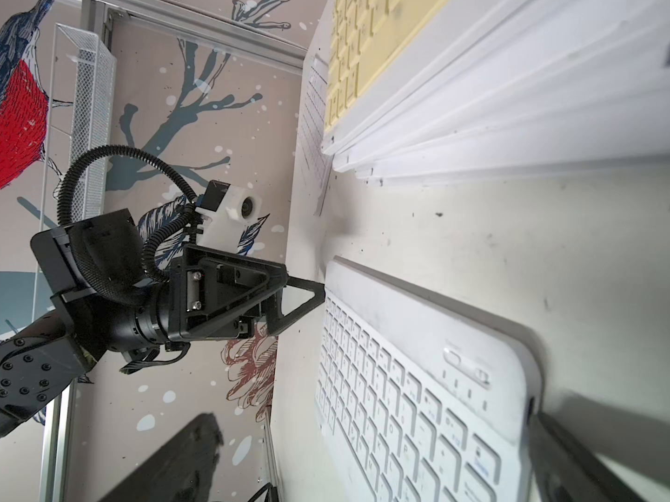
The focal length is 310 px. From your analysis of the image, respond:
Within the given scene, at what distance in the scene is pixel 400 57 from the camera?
0.390ft

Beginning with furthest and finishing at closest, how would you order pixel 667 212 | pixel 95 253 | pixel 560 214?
1. pixel 95 253
2. pixel 560 214
3. pixel 667 212

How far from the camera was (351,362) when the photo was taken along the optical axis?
0.238 m

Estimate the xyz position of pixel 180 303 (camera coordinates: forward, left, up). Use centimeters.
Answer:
(24.4, 11.0, -3.5)

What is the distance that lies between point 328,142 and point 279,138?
541 millimetres

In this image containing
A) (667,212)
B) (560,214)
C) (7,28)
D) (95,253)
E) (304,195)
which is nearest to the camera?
(667,212)

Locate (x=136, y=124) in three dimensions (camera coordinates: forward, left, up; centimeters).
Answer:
(64.4, 37.1, 22.5)

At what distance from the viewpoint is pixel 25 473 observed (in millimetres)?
632

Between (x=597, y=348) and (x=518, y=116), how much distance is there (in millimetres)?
67

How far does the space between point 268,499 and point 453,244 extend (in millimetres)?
572

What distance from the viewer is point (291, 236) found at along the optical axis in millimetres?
609

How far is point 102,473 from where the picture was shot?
0.676 m

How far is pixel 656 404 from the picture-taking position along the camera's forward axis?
0.210 ft

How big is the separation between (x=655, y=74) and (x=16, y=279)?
0.838m

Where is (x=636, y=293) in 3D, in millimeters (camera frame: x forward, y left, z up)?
(70, -75, -10)

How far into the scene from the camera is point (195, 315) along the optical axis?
0.245 metres

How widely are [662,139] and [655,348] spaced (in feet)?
0.145

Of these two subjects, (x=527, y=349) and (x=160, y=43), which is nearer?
(x=527, y=349)

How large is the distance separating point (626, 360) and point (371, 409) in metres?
0.151

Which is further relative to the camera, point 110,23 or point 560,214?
point 110,23

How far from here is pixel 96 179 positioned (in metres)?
0.597

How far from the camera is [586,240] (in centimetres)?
8.2

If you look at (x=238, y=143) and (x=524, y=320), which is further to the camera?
(x=238, y=143)
